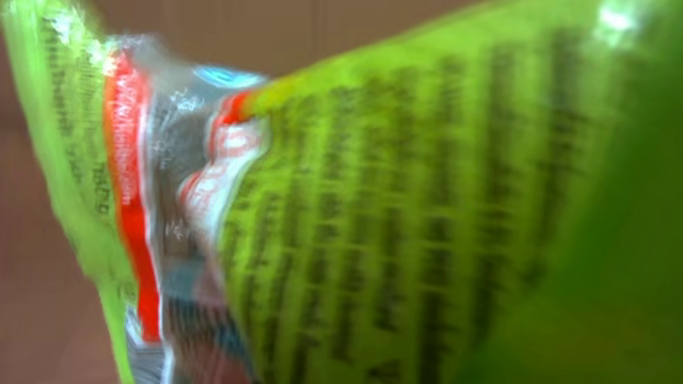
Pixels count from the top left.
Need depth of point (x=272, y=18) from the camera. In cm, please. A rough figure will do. 34
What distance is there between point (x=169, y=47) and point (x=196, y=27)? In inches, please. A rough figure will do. 2
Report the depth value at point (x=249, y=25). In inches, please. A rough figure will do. 14
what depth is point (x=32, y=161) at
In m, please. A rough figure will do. 0.41
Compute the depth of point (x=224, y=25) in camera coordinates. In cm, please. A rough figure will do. 35
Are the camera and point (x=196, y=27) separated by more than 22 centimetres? Yes.
